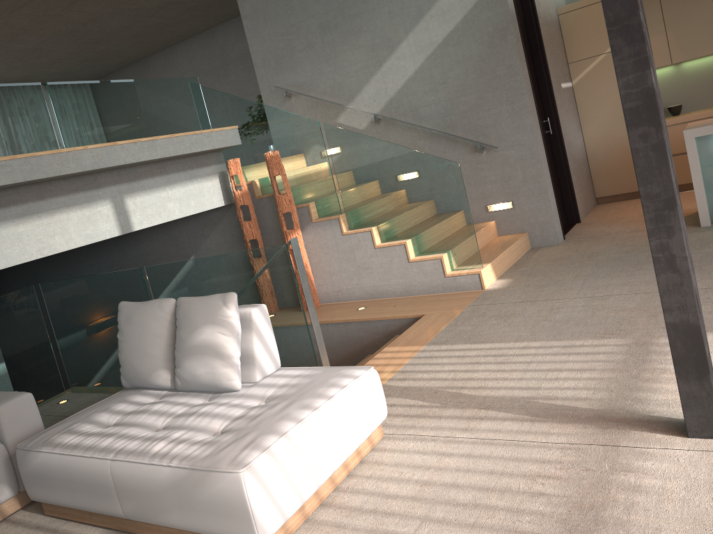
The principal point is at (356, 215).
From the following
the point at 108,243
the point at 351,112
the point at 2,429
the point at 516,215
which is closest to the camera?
the point at 2,429

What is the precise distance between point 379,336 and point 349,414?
2549mm

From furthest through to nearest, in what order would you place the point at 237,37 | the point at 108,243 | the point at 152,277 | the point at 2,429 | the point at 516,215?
the point at 237,37 → the point at 108,243 → the point at 516,215 → the point at 152,277 → the point at 2,429

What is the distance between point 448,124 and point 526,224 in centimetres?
135

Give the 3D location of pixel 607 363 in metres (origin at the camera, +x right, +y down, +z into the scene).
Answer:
(1.34, 0.79, 3.28)

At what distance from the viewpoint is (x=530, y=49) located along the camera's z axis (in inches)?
275

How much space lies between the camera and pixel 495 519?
2232 mm

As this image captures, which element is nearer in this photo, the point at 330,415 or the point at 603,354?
the point at 330,415

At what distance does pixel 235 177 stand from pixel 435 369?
362cm

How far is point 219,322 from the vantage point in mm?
3127

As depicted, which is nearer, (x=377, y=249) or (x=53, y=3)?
(x=377, y=249)

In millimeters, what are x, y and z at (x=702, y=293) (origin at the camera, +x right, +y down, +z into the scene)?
(2231, 502, 3971)

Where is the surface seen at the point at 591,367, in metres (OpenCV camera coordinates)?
(1.25, 0.81, 3.28)

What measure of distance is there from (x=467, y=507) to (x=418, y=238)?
11.2 ft

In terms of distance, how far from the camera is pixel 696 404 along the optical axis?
2.40 metres

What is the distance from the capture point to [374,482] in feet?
8.80

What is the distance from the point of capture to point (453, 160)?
6.71m

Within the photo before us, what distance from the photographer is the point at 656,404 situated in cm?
275

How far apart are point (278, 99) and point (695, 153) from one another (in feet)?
15.4

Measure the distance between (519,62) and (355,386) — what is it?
14.2ft

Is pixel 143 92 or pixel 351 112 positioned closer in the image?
pixel 143 92

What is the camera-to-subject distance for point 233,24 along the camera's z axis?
36.8 ft

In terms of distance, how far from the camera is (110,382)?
4.93 m
